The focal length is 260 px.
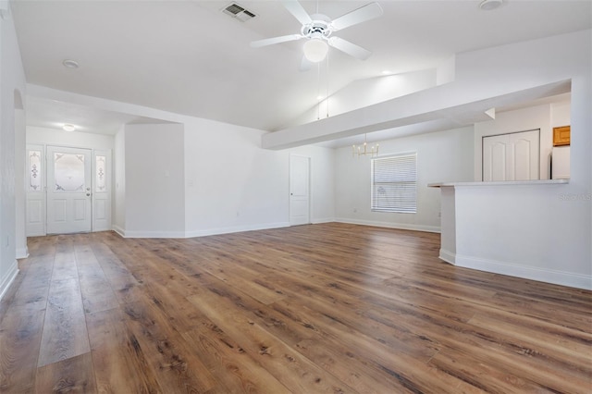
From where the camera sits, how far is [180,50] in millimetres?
3877

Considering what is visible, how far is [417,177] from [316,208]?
3088 mm

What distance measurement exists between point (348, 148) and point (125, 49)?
20.9ft

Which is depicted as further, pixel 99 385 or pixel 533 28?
pixel 533 28

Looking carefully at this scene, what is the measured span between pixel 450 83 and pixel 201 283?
4.11 meters

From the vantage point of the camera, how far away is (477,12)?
2787mm

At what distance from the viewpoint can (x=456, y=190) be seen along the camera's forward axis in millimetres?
3471

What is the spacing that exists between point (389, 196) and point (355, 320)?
243 inches

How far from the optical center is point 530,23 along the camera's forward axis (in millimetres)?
2785

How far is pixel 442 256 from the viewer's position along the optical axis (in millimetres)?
3768

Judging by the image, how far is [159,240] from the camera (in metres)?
5.25

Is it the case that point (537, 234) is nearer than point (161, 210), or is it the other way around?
point (537, 234)

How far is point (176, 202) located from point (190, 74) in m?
2.64

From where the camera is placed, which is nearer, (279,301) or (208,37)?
(279,301)

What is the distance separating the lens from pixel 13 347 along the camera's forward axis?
1.61m

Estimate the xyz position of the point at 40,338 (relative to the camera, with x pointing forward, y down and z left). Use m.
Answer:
(1.72, 0.92, 1.67)

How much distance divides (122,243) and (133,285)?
2781 mm

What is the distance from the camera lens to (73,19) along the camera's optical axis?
10.4 feet

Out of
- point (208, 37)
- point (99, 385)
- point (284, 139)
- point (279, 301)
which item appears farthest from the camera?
point (284, 139)

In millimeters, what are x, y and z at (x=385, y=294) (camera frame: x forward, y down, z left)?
(2439, 905, -828)

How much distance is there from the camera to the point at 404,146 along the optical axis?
725 centimetres

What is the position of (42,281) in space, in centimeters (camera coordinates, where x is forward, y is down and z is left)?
(283, 91, 274)

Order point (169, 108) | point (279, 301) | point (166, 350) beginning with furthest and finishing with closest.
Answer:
point (169, 108)
point (279, 301)
point (166, 350)
